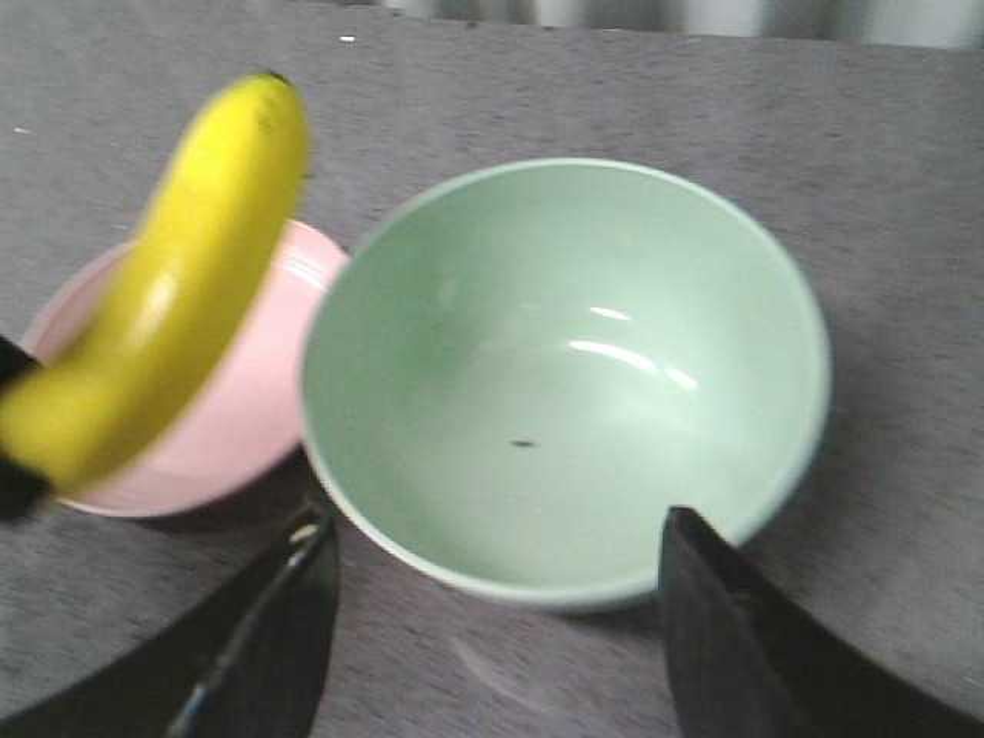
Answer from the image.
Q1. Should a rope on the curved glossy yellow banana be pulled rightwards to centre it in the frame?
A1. yes

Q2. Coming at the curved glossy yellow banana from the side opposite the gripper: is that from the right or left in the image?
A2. left

